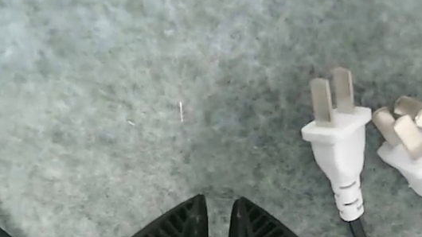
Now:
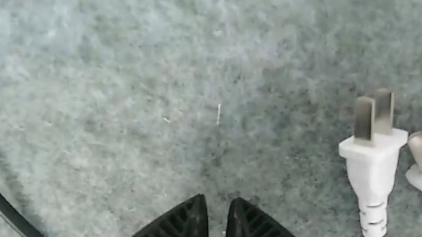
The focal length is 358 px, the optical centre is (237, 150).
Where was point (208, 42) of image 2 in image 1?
[159, 42]
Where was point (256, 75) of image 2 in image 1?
[213, 69]
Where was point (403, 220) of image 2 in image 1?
[381, 198]
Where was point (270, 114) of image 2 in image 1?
[233, 105]
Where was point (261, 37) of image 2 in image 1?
[212, 31]
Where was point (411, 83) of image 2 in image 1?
[370, 58]
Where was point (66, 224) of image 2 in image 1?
[47, 234]
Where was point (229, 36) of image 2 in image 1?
[181, 34]
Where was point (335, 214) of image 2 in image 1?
[311, 198]
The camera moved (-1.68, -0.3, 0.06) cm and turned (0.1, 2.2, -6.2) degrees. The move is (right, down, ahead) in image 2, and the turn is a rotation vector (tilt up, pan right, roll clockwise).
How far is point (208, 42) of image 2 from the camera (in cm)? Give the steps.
In image 1: (159, 42)
Lens distortion: small
Without the rotation = (159, 42) rotated by (-0.1, -2.2, 6.2) degrees = (157, 33)
Disparity in x = 157 − 208 = -51 px
Pixels from centre = 157 − 237 = -80 px
Depth = (focal length × move right − pixels from centre × move ahead) ÷ disparity = (358 × (-1.68) − (-80) × 0.06) ÷ (-51) = (-601.44 − (-4.8)) ÷ (-51) = -596.64 ÷ (-51) = 11.7 cm
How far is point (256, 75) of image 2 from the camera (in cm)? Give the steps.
In image 1: (213, 69)
Lens distortion: small
Without the rotation = (213, 69) rotated by (-0.1, -2.2, 6.2) degrees = (208, 67)
Disparity in x = 208 − 256 = -48 px
Pixels from centre = 208 − 237 = -29 px
Depth = (focal length × move right − pixels from centre × move ahead) ÷ disparity = (358 × (-1.68) − (-29) × 0.06) ÷ (-48) = (-601.44 − (-1.74)) ÷ (-48) = -599.7 ÷ (-48) = 12.5 cm
